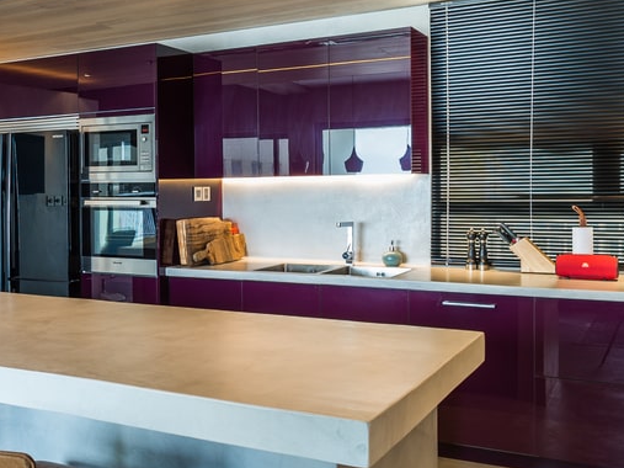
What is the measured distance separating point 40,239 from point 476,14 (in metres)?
3.12

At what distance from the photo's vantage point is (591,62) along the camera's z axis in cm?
405

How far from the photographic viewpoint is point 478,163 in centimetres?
434

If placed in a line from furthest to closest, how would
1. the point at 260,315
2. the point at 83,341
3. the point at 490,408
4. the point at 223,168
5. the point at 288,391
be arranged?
the point at 223,168, the point at 490,408, the point at 260,315, the point at 83,341, the point at 288,391

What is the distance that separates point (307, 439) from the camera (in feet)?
4.65

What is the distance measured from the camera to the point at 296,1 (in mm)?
4090

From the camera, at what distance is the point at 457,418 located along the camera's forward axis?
153 inches

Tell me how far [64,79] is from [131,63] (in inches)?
24.6

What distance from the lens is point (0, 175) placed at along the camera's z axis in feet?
16.7

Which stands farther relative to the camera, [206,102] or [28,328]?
[206,102]

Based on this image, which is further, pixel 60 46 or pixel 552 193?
pixel 60 46

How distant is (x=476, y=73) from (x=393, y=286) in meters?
1.31

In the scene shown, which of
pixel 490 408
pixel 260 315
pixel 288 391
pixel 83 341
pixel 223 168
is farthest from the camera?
pixel 223 168

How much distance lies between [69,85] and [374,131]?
2.16 metres

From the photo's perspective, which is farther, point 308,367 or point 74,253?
point 74,253

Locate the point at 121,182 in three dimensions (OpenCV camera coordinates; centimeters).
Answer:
(-124, -33, 477)

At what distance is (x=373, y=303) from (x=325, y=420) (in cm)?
260

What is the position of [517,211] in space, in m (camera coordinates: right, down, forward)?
(1.10, -0.13, 4.27)

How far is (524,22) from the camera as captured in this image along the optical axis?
416 centimetres

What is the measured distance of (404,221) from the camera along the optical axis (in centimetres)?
456

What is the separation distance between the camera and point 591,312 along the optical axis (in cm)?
358

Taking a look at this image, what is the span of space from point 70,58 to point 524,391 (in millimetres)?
3502

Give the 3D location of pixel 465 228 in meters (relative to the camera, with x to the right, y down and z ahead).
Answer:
(0.85, -0.03, 4.40)
